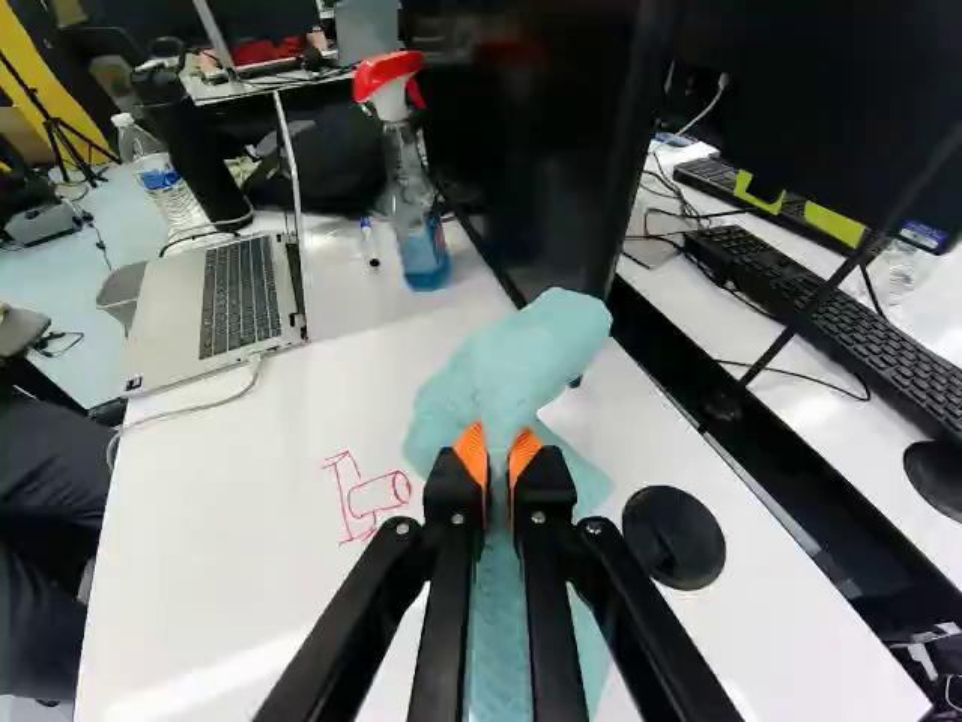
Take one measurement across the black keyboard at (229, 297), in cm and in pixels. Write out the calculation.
True size ≈ 10.8 cm
Opposite edges: (203, 301), (276, 292)
Size in pixels = sqrt((276 - 203)^2 + (301 - 292)^2) = 74 px
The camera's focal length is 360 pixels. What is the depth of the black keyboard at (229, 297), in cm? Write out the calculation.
Distance = focal length * true size / size in pixels = 360 * 10.8 / 74 = 52.5 cm
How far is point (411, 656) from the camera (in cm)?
27.4
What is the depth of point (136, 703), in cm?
25.3
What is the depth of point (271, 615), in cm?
29.1
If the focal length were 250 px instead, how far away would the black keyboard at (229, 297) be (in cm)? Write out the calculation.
Distance = focal length * true size / size in pixels = 250 * 10.8 / 74 = 36.5 cm
